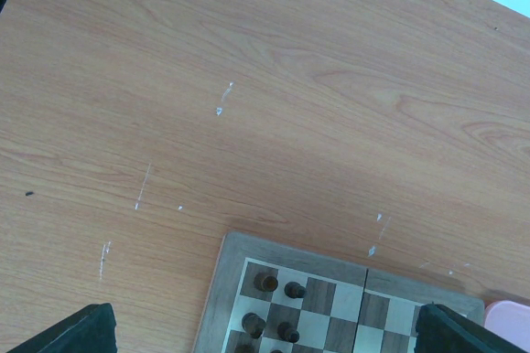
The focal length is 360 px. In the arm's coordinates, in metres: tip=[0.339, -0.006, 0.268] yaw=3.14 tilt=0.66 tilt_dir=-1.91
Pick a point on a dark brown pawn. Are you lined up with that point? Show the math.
Dark brown pawn: pixel (288, 333)
Going straight down, the gripper lands at: (200, 281)
Offset right in the image: about 0.071 m
Offset up in the image: about -0.042 m
Image right, in the arm's axes = (cos(yaw), sin(yaw)) = (cos(3.14), sin(3.14)) = (-1.000, 0.002)
Image up, in the arm's axes = (-sin(yaw), cos(yaw)) = (-0.002, -1.000)
Move = offset right * image right + offset up * image up = 0.071 * (-1.000, 0.002) + (-0.042) * (-0.002, -1.000) = (-0.071, 0.042) m
Target = tip + move = (0.339, -0.006) + (-0.071, 0.042) = (0.268, 0.036) m
Length of the move = sqrt((-0.071)^2 + 0.042^2) = 0.082 m
Lined up (within 0.02 m)? 0.082 >= 0.02, so no
